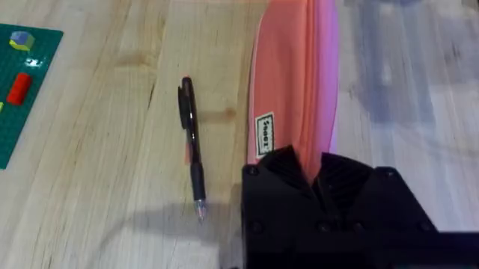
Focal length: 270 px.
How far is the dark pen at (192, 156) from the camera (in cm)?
27.0
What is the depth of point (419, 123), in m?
0.284
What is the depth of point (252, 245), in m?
0.117
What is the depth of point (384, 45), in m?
0.317
